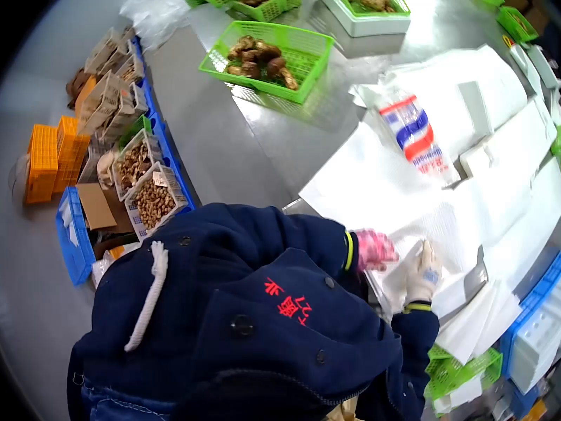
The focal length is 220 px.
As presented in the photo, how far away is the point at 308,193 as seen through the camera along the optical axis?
1.850 feet

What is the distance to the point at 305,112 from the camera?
21.80 inches

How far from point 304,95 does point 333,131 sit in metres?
0.13

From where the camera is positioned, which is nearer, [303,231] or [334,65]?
[303,231]

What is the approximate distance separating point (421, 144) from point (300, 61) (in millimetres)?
420

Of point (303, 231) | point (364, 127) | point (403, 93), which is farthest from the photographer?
point (364, 127)

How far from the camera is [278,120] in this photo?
1.866ft

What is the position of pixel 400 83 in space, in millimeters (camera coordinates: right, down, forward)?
(311, -352, 438)

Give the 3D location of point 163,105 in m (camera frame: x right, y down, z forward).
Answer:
(-1.121, -0.999, 1.653)

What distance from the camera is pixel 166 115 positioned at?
1.65m

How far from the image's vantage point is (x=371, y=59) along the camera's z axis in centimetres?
50.0

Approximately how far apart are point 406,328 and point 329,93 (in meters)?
0.63

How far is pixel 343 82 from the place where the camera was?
524mm

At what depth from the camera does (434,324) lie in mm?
321

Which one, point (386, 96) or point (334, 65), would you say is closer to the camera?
point (386, 96)

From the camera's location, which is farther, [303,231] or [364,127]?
[364,127]

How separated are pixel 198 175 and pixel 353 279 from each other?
1.35m

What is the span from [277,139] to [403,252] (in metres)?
0.45

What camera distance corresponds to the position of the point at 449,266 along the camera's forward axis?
415mm

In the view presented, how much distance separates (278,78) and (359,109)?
248 mm

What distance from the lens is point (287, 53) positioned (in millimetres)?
545

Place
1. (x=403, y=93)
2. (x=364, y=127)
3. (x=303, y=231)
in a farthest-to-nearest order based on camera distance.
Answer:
(x=364, y=127), (x=403, y=93), (x=303, y=231)

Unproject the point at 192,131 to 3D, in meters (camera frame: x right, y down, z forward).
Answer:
(-0.708, -0.636, 1.544)
